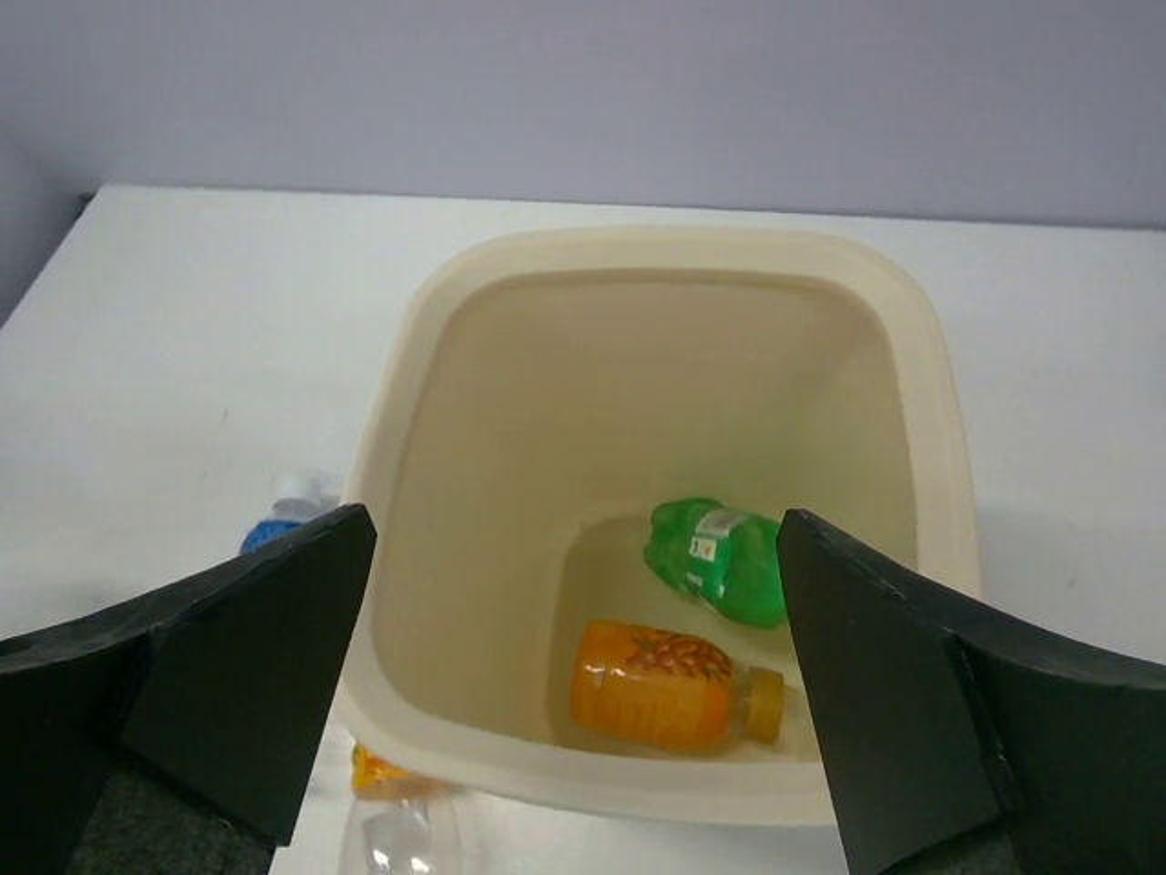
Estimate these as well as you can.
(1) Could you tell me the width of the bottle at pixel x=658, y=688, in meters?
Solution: 0.056 meters
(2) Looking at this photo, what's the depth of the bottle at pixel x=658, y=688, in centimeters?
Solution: 35.3 centimeters
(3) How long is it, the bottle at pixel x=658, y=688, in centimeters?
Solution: 10.9 centimeters
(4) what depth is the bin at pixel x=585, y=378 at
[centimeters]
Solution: 35.1 centimeters
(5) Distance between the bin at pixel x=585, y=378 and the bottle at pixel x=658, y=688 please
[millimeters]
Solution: 157 millimeters
